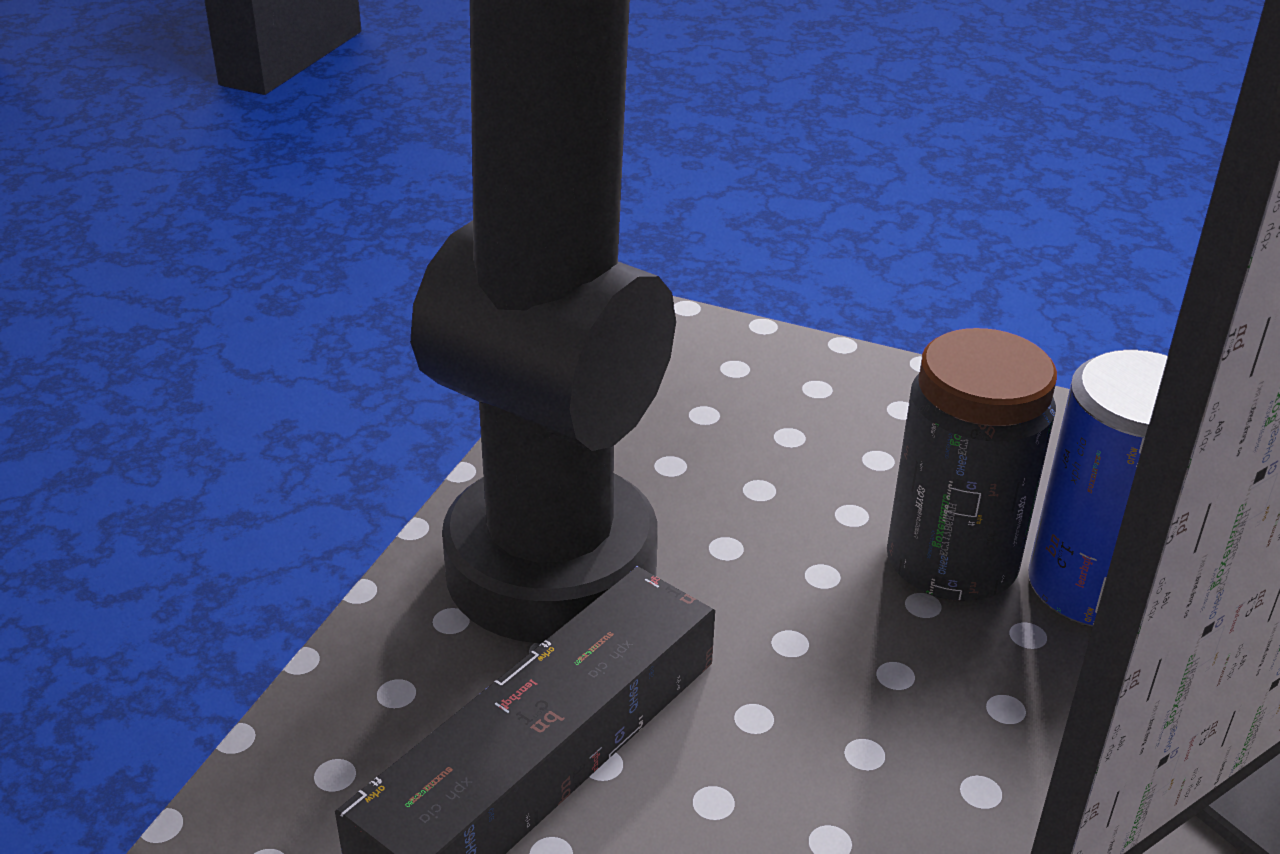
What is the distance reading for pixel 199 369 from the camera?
2057 mm

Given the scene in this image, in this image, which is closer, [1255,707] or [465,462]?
[1255,707]

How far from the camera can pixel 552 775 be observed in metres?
0.61

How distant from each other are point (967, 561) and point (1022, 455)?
6.4cm

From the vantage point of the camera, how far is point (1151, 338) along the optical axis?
7.074 feet

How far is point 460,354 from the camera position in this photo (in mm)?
629

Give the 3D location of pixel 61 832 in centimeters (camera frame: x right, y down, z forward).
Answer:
(-55.8, 39.1, 142.8)

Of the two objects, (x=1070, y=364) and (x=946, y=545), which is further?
(x=1070, y=364)

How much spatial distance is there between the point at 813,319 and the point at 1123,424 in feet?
5.09

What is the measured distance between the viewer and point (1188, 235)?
240.3 centimetres

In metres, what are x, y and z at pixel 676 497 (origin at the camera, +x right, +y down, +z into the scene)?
(0.019, 0.037, 0.785)

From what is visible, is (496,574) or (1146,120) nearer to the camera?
(496,574)

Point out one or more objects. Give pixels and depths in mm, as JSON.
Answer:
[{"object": "jar", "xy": [971, 463], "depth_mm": 668}]

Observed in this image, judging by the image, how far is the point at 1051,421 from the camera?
26.43 inches

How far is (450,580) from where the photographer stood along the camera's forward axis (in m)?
0.71

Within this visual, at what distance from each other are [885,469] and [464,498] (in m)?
0.23

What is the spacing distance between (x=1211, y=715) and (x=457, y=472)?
17.30 inches

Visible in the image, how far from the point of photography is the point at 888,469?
80.7cm
